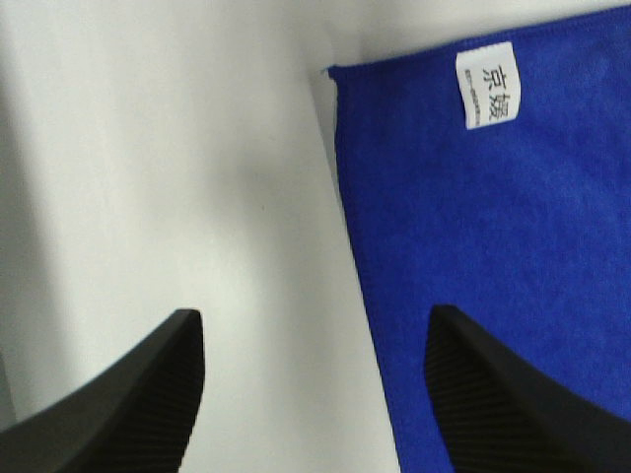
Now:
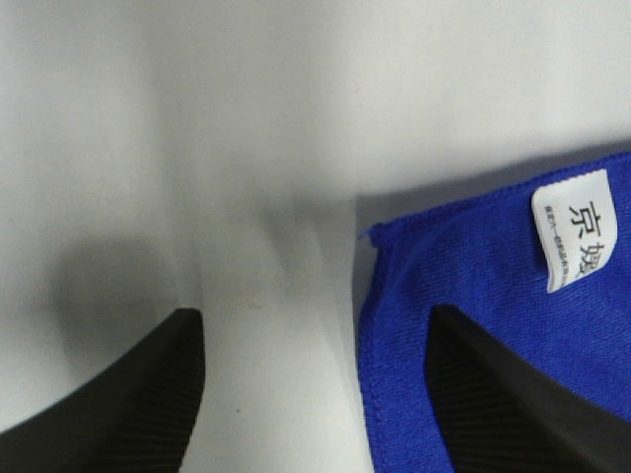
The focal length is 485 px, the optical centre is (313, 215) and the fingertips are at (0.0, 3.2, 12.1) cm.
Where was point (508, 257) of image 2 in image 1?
[442, 108]
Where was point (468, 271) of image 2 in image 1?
[413, 118]
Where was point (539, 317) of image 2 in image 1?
[469, 155]
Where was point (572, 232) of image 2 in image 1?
[484, 86]
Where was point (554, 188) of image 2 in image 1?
[471, 55]
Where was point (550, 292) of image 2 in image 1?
[469, 128]
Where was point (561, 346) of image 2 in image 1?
[490, 178]
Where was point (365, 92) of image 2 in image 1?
out of view
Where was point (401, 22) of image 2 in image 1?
out of view
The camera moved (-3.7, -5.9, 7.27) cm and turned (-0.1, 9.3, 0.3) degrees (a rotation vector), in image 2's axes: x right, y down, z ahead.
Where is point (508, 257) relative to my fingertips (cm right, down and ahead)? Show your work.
In image 1: (442, 108)
Lens distortion: small
With the camera's turn undone = (442, 108) rotated by (0.1, -9.3, -0.3) degrees = (360, 110)
Shift in x = 360 - 508 = -148 px
Pixels from centre = 360 - 313 = 47 px
Depth = (focal length · move right - pixels from centre · move ahead) / shift = (485 · (-3.7) - 47 · 7.27) / (-148) = (-1794.5 - 341.69) / (-148) = -2136.19 / (-148) = 14.4 cm
Right of the camera = (x - centre x) · depth / focal length = (508 - 313) · 14.4 / 485 = 5.8 cm
Down from the camera = (y - centre y) · depth / focal length = (257 - 215) · 14.4 / 485 = 1.2 cm
From the fingertips = (right, down, depth) - fingertips = (5.8, 1.2, 14.4) - (0.0, 3.2, 12.1) = (5.8, -2.0, 2.3) cm
If I closed now, would that point be between the fingertips? no
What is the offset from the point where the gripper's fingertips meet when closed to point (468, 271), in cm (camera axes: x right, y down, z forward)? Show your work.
In image 1: (413, 118)
Lens distortion: small
With the camera's turn undone = (413, 118) rotated by (0.1, -9.3, -0.3) degrees = (332, 119)
Shift in y = 119 - 271 = -152 px
Pixels from centre = 119 - 215 = -96 px
Depth = (focal length · move down - pixels from centre · move ahead) / shift = (485 · (-5.9) - (-96) · 7.27) / (-152) = (-2861.5 - (-697.92)) / (-152) = -2163.58 / (-152) = 14.2 cm
Right of the camera = (x - centre x) · depth / focal length = (468 - 313) · 14.2 / 485 = 4.5 cm
Down from the camera = (y - centre y) · depth / focal length = (271 - 215) · 14.2 / 485 = 1.6 cm
From the fingertips = (right, down, depth) - fingertips = (4.5, 1.6, 14.2) - (0.0, 3.2, 12.1) = (4.5, -1.6, 2.1) cm
If I closed now, would that point be between the fingertips? no
